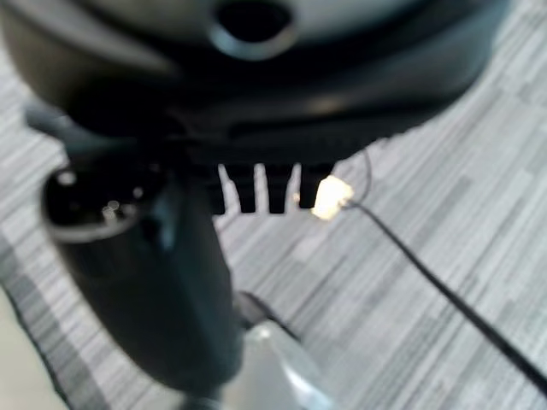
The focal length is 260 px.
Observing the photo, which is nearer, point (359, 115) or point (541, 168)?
point (359, 115)

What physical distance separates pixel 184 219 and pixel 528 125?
968 millimetres

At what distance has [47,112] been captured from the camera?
0.208 feet

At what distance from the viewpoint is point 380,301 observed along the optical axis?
57.9 centimetres

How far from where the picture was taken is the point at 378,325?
1.849 feet

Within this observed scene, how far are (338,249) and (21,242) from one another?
2.766 feet

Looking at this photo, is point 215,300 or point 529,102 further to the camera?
point 529,102

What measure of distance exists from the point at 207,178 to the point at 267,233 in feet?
1.95

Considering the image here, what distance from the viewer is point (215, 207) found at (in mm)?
112

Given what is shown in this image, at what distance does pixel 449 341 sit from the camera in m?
0.54

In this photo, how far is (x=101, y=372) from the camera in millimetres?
573

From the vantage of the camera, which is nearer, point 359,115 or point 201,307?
point 359,115

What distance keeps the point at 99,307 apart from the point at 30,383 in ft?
2.06

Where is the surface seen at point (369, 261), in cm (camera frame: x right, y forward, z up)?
(23.1, 61.1, -11.5)

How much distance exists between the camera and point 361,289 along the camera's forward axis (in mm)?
593

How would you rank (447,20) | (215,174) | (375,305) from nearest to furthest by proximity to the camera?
(447,20)
(215,174)
(375,305)

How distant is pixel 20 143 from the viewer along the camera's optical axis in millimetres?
831

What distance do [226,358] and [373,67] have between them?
0.388ft

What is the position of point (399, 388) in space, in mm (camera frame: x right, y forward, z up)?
(257, 520, -354)

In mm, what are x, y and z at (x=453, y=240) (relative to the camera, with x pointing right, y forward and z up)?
(427, 608, -64)

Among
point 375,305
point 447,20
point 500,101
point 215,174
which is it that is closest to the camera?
point 447,20

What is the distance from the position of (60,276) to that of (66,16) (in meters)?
0.82

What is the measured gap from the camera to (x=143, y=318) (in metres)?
0.08
